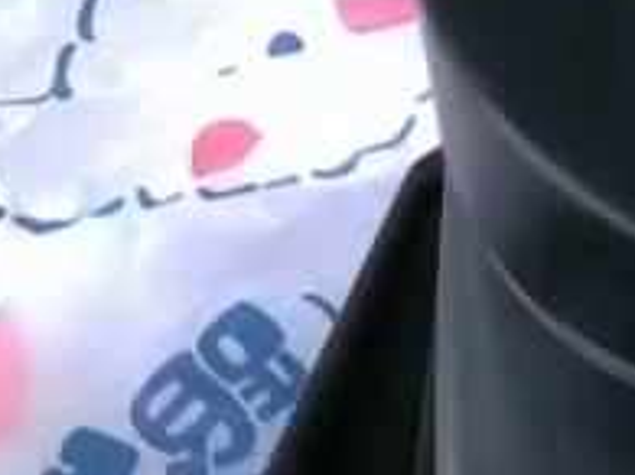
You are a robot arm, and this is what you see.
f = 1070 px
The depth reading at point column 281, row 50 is 18.2 centimetres.
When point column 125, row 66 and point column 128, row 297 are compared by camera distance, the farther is point column 128, row 297.
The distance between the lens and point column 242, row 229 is 21.5 centimetres.
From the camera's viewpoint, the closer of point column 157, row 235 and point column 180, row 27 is point column 180, row 27.
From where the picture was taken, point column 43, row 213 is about 20.3 centimetres away.
